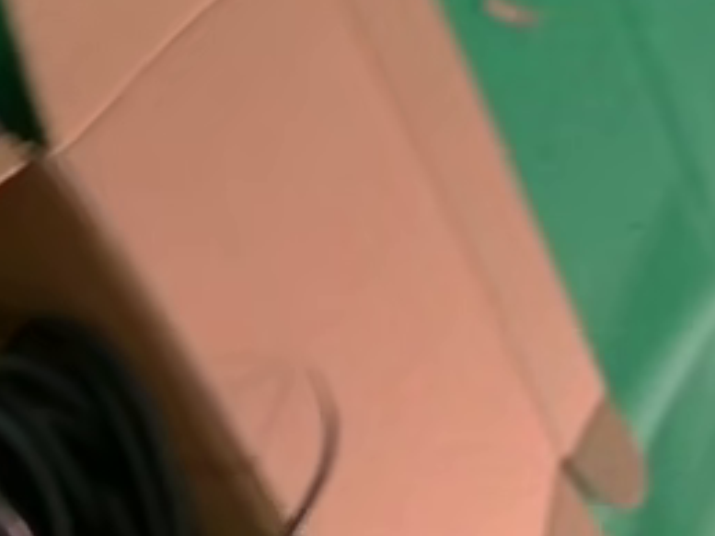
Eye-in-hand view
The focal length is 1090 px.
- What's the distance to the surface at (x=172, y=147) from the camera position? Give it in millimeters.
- about 258 mm
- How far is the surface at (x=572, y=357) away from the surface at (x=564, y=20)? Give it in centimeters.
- about 14 cm
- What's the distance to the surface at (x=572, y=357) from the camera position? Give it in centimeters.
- about 46 cm
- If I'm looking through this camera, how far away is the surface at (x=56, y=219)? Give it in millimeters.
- about 226 mm
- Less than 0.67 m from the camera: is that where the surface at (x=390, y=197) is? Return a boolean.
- true
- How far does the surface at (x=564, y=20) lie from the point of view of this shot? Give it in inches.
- about 19 in
